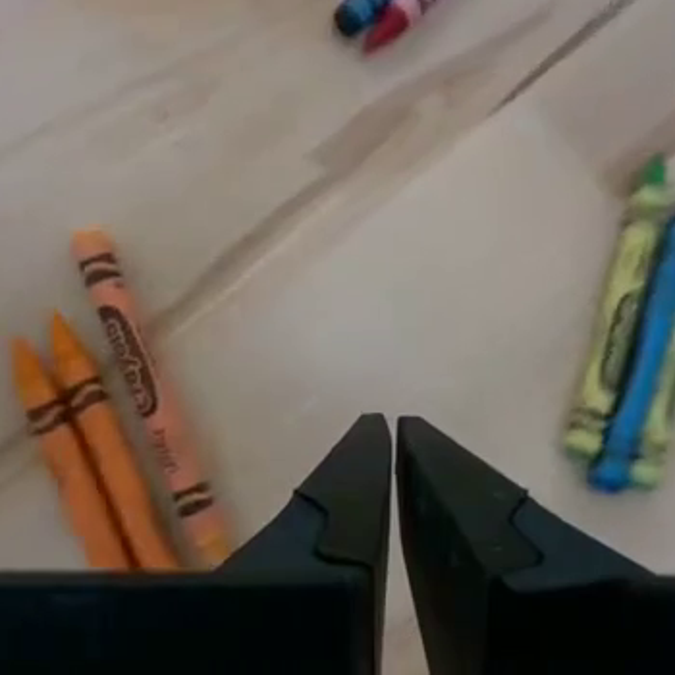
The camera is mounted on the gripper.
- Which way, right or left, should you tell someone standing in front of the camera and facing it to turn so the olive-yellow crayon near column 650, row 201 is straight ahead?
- Left
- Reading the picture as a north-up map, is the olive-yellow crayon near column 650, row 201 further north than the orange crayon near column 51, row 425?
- Yes
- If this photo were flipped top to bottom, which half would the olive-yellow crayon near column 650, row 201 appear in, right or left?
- Right
